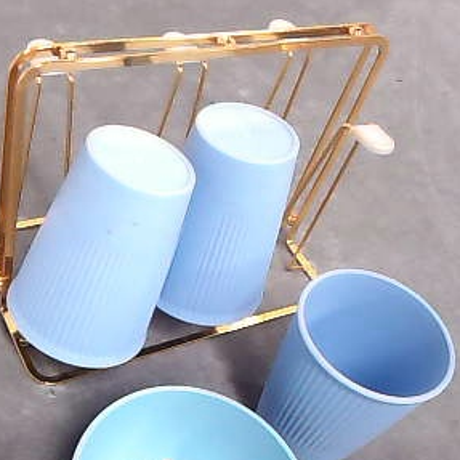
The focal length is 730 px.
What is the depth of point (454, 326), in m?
0.55
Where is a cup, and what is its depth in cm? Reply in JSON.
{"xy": [366, 353], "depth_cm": 42.4}
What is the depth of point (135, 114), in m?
0.62
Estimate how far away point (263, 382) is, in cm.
47.4
